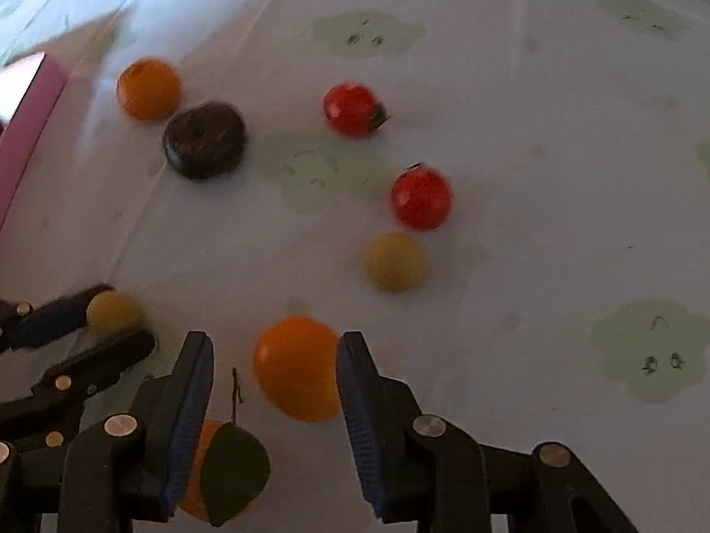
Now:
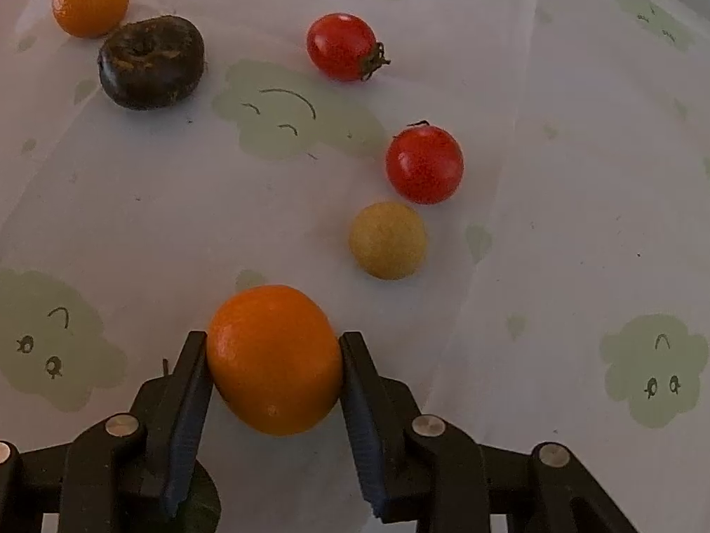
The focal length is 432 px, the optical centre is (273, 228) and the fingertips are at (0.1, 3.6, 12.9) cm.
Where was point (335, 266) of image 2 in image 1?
[357, 286]
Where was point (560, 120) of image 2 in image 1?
[548, 138]
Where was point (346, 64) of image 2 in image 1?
[355, 125]
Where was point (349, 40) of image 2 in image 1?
[355, 106]
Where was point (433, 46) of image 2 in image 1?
[433, 92]
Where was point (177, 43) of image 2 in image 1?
[223, 124]
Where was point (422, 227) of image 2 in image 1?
[421, 249]
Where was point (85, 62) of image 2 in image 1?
[152, 143]
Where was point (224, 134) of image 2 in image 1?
[268, 193]
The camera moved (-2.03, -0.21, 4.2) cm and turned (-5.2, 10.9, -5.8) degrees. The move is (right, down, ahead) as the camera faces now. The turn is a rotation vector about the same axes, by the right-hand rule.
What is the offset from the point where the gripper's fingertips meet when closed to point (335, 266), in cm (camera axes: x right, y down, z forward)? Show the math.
Same point in image 1: (357, 286)
Lens distortion: small
Corrected for the turn = (357, 286) rotated by (5.2, -10.9, 5.8) degrees = (269, 250)
Parallax in x = 269 - 335 = -66 px
Pixels from centre = 269 - 273 = -4 px
Depth = (focal length * move right - pixels from centre * move ahead) / parallax = (432 * (-2.03) - (-4) * 4.2) / (-66) = (-876.96 - (-16.8)) / (-66) = -860.16 / (-66) = 13.0 cm
Right of the camera = (x - centre x) * depth / focal length = (335 - 273) * 13.0 / 432 = 1.9 cm
Down from the camera = (y - centre y) * depth / focal length = (266 - 228) * 13.0 / 432 = 1.1 cm
Offset = (right, down, depth) - fingertips = (1.9, 1.1, 13.0) - (0.1, 3.6, 12.9) = (1.8, -2.5, 0.1) cm
If I closed now, would that point be between the fingertips? no
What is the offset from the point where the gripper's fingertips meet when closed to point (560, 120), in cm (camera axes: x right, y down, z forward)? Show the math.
Same point in image 1: (548, 138)
Lens distortion: too large to triangulate
Estimated depth ≈ 14.6 cm
Right of the camera ≈ 11.9 cm
Down from the camera ≈ -4.5 cm
Offset = (right, down, depth) - fingertips = (11.9, -4.5, 14.6) - (0.1, 3.6, 12.9) = (11.8, -8.1, 1.7) cm
If I closed now, would that point be between the fingertips? no
